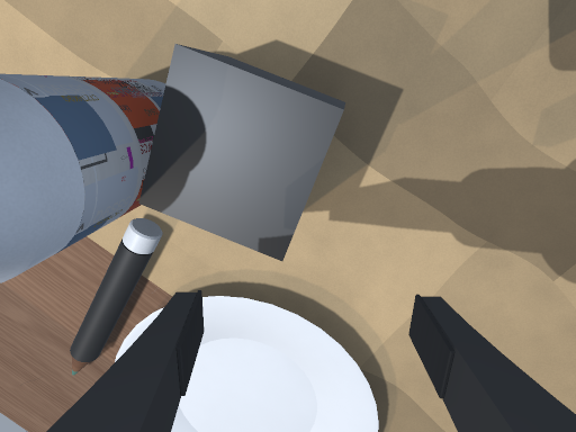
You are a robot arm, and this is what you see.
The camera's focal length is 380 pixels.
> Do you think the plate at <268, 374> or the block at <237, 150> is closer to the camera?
Should be the block.
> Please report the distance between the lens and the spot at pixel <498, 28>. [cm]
Approximately 15.8 cm.
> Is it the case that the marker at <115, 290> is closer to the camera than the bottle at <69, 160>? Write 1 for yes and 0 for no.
0
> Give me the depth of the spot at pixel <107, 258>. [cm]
I'd say 22.8 cm.
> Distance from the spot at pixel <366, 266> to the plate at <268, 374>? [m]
Just about 0.092 m.
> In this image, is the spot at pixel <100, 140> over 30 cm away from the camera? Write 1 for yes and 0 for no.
0
